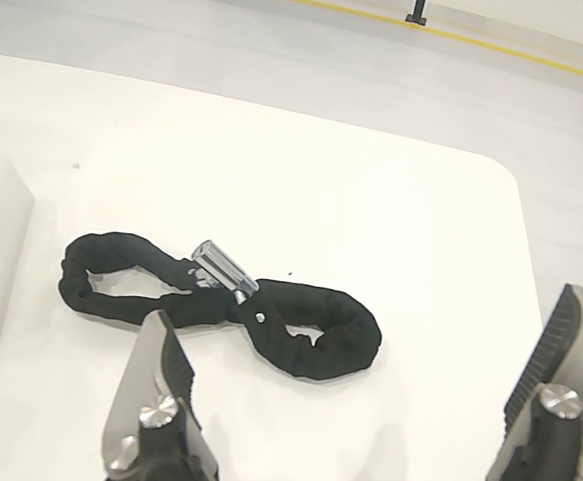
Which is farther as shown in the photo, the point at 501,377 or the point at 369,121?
the point at 369,121

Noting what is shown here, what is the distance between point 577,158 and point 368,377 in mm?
1900

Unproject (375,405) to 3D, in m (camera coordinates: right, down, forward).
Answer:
(0.062, 0.119, 0.251)

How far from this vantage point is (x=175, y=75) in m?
1.914

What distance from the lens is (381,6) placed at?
2.637 metres

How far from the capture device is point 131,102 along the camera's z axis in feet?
1.652

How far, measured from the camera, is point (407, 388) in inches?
10.20

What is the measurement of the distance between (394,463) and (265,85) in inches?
74.70

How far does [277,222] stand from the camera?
0.372 m

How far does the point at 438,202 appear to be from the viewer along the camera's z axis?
400 mm

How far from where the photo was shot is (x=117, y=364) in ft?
0.889

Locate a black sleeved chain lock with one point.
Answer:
(212, 304)

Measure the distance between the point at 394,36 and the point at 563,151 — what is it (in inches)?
49.93

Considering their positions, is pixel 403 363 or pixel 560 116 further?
pixel 560 116

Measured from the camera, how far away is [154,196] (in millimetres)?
390

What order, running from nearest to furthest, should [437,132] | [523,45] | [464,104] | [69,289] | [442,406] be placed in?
[442,406]
[69,289]
[437,132]
[464,104]
[523,45]

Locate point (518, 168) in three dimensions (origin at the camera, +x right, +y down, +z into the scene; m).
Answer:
(0.980, -0.314, 1.525)

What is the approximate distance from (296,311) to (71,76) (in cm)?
46.6
